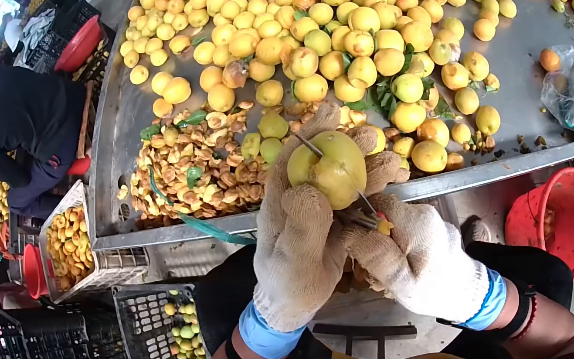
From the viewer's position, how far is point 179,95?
1.661ft

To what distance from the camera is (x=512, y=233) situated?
575 millimetres

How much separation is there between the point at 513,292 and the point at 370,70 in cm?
33.1

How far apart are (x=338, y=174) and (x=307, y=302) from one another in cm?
9.6

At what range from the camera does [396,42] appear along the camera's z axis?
35.8 cm

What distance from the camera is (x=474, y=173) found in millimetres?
305

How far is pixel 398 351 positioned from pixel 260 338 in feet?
2.355

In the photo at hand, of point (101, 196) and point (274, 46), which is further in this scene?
point (101, 196)

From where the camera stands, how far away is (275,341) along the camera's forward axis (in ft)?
0.669

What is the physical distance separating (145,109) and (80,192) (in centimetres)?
61.5

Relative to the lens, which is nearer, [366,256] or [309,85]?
[366,256]

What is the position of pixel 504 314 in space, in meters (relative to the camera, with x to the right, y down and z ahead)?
(0.188, 0.117, 0.153)

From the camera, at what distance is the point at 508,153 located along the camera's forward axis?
33.8 cm

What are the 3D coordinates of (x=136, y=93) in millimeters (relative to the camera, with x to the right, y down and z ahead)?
(-403, -230, 609)

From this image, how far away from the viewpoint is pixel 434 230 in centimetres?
17.1

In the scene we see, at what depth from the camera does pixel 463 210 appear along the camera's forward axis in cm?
71.6

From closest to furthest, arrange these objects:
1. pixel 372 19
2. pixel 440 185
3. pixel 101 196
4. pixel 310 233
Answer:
pixel 310 233
pixel 440 185
pixel 372 19
pixel 101 196

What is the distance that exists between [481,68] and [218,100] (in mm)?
475

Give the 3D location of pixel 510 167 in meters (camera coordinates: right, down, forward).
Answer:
(0.326, -0.020, 0.292)

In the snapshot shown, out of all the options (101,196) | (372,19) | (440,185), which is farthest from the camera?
(101,196)

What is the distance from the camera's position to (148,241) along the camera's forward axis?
42.4 centimetres

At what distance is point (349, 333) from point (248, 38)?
798 millimetres
